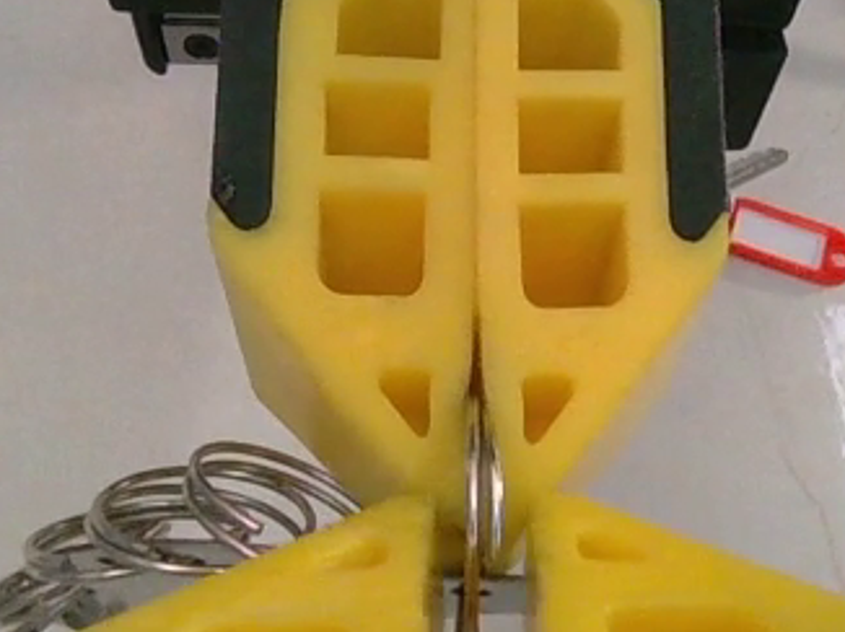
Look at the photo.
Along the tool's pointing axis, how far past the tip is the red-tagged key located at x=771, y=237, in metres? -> 0.225 metres ahead.
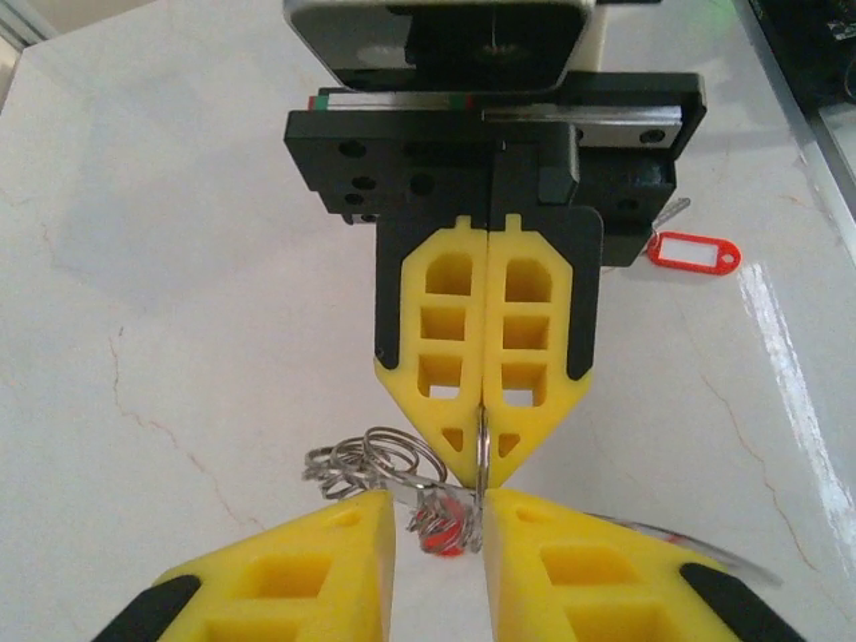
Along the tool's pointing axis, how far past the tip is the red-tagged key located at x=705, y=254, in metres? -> 0.213 metres ahead.
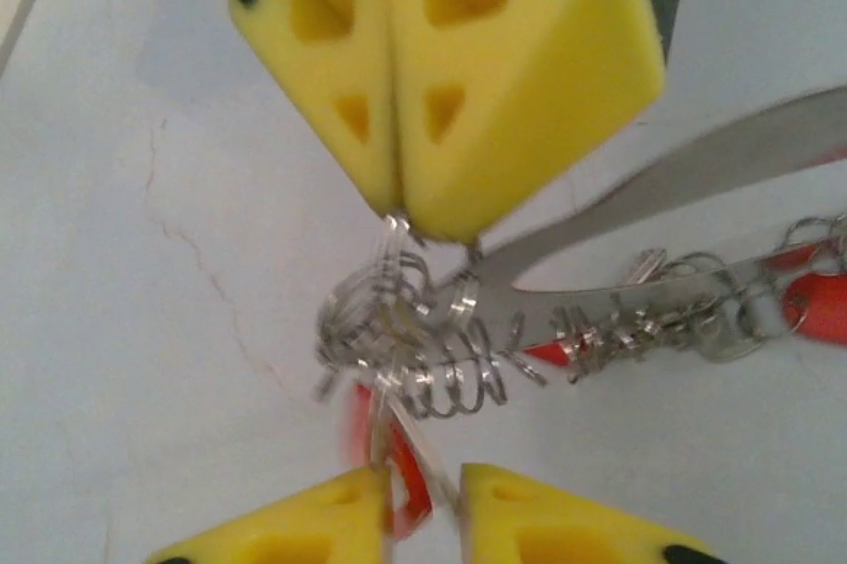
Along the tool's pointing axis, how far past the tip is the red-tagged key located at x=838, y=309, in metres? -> 0.082 metres ahead.
